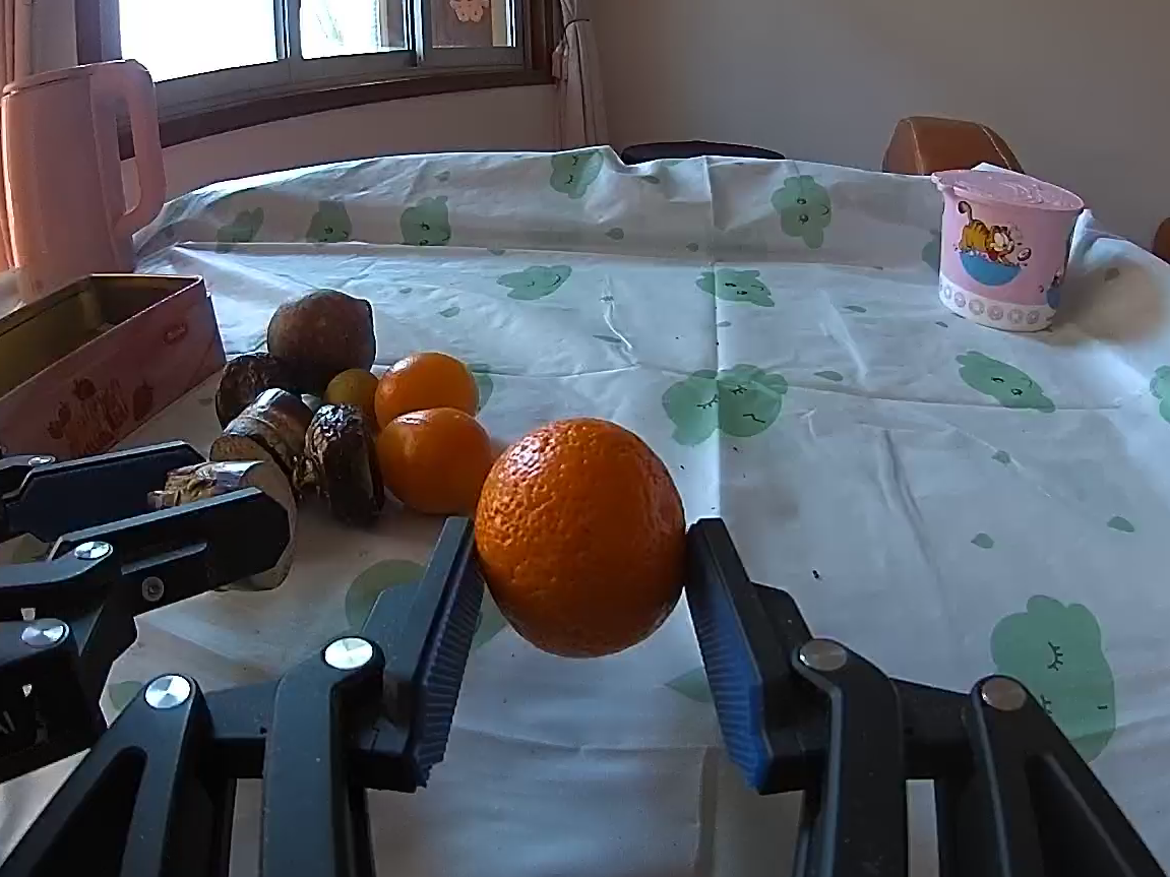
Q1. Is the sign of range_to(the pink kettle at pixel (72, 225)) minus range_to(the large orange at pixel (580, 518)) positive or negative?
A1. positive

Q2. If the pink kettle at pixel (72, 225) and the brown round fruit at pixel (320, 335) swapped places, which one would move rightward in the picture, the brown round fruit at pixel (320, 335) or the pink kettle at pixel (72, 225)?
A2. the pink kettle

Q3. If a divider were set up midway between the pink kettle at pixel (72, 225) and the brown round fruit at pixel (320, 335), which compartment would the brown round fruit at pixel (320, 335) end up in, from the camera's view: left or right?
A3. right

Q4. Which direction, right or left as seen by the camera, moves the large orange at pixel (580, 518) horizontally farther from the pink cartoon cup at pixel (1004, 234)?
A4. left

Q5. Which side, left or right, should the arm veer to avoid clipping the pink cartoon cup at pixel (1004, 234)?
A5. left

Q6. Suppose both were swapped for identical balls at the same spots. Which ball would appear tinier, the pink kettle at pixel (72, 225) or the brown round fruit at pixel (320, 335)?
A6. the pink kettle

